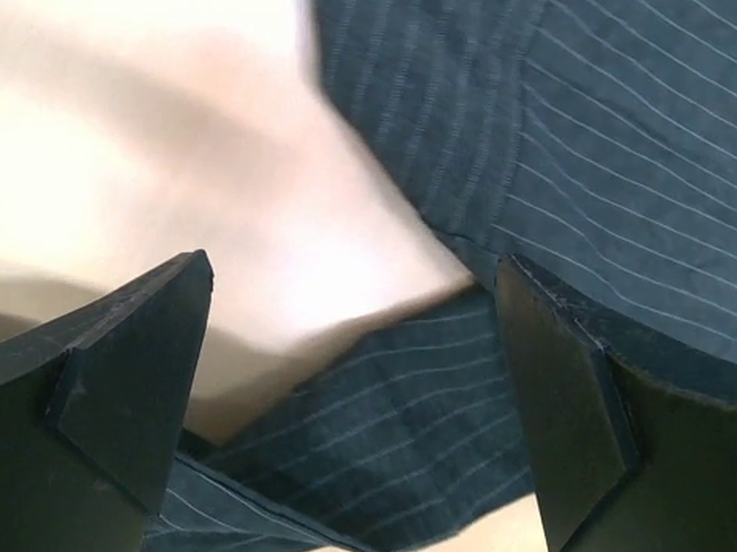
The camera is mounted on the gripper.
Is the cloth at pixel x=597, y=22 located at the right of the gripper, in this picture? -> Yes.
Would a 22 cm advance of the TCP along its approach vector fall short of the cloth at pixel x=597, y=22? -> No.
